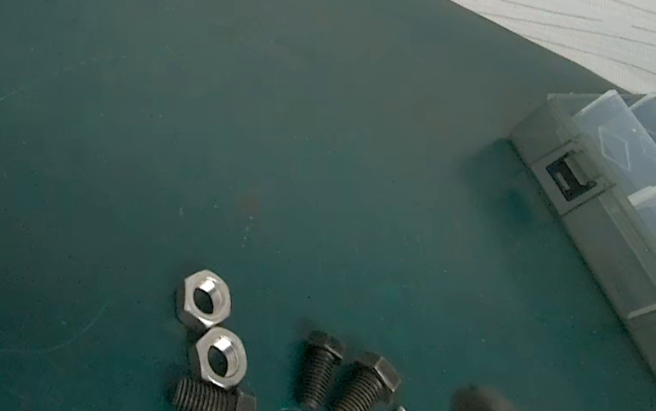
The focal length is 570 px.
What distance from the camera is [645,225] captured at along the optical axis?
0.452m

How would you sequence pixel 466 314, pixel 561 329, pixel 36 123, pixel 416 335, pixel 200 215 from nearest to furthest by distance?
pixel 36 123 → pixel 200 215 → pixel 416 335 → pixel 466 314 → pixel 561 329

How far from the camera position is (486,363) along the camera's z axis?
38.1cm

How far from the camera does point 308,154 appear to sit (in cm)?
37.4

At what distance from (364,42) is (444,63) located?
3.27 inches

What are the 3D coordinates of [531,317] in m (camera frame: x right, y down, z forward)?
(0.119, 0.061, 0.423)

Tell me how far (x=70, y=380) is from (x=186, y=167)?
0.405 ft

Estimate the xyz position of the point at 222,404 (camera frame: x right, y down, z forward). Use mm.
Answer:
(-47, 78, 256)

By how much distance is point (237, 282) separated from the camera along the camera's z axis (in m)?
0.303

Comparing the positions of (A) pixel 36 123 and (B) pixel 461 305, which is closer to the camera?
(A) pixel 36 123

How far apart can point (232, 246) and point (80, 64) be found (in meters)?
0.130

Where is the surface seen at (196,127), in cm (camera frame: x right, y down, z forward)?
(-7.8, -4.3, 33.1)

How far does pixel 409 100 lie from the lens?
463 millimetres

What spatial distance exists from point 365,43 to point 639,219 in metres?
0.209

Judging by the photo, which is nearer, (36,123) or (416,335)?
(36,123)

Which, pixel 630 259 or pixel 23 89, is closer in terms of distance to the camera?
pixel 23 89

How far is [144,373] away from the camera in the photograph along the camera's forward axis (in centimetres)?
25.5

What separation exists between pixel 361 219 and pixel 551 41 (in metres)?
0.382

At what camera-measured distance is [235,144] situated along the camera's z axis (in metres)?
0.343

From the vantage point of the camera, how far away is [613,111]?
49.6 cm

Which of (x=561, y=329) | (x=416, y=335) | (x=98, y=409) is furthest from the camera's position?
(x=561, y=329)

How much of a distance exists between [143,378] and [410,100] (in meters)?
0.294

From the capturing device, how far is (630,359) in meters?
0.459
